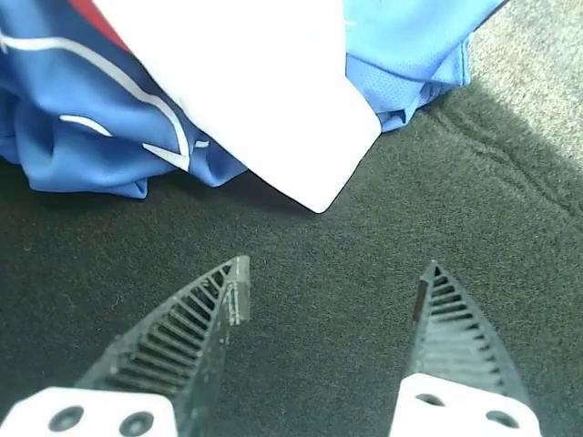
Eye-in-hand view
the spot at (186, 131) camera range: 0.17 metres
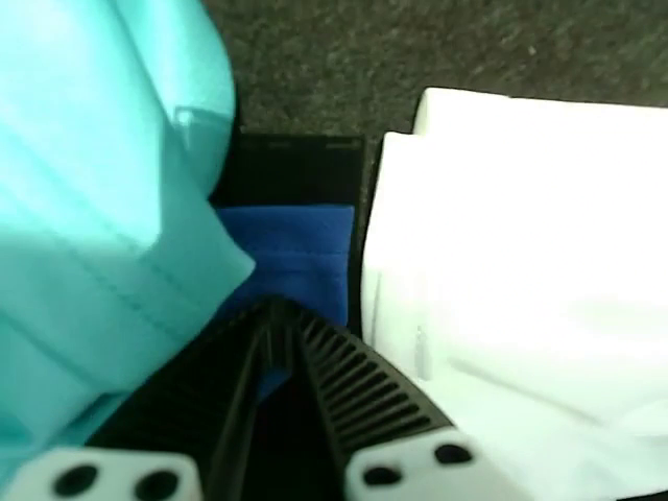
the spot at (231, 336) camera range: 0.11 metres
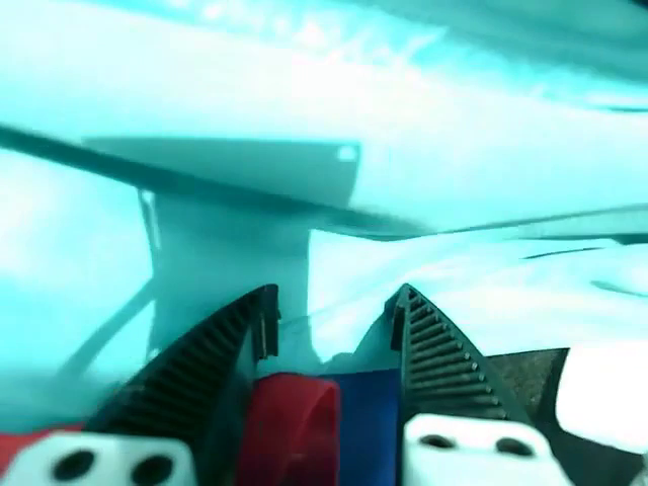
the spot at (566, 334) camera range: 0.15 metres
